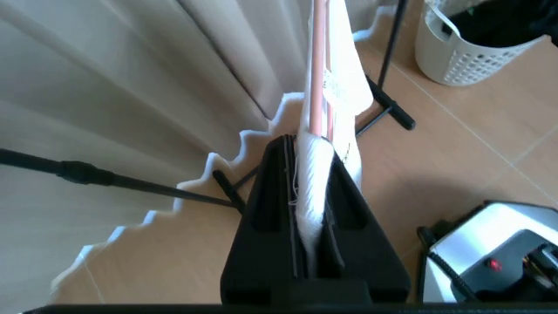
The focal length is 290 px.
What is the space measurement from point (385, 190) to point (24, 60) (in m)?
1.109

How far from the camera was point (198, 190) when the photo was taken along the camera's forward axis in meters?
1.302

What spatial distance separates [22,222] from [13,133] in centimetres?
37.7

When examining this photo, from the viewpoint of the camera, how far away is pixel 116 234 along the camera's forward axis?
1.354m

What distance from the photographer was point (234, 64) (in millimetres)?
822

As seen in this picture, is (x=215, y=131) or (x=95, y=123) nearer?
(x=95, y=123)

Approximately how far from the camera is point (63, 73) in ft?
1.797

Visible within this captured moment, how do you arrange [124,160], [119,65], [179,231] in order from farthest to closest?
[179,231] > [124,160] > [119,65]

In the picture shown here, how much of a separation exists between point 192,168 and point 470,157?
1106mm

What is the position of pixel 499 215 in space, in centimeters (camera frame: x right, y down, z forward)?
(62.1, 16.5, 79.1)

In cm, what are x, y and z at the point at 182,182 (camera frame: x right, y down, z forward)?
(-43.4, 11.4, 128.0)

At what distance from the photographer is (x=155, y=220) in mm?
1329

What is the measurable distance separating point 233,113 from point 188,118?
0.755ft

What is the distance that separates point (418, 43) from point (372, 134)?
1.267 feet

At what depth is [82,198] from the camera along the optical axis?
2.873 ft

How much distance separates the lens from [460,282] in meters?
0.760

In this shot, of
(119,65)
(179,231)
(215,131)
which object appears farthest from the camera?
(179,231)

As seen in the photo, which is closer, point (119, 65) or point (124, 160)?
point (119, 65)

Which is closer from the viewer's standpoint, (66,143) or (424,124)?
(66,143)

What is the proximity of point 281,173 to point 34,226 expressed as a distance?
1.073 m

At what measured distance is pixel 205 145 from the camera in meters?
1.060

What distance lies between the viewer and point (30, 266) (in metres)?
1.017

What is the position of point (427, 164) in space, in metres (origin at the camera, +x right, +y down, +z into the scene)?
(0.579, 0.027, 1.098)
